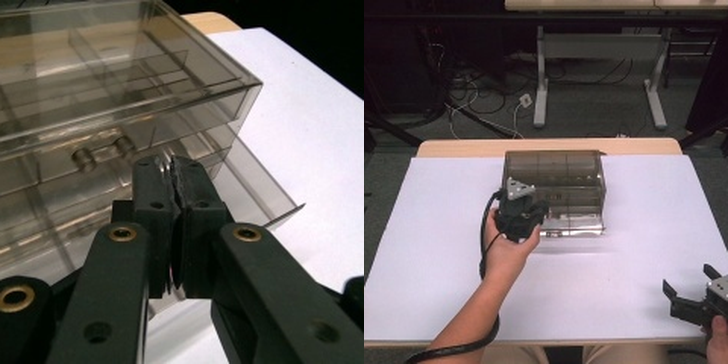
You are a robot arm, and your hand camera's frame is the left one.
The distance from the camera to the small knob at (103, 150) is 17.7cm.
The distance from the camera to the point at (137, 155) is 20.3cm.
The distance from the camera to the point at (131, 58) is 29.3cm.
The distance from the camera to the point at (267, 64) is 45.7cm.
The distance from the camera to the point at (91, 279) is 6.0cm.
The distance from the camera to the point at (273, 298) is 5.9cm.
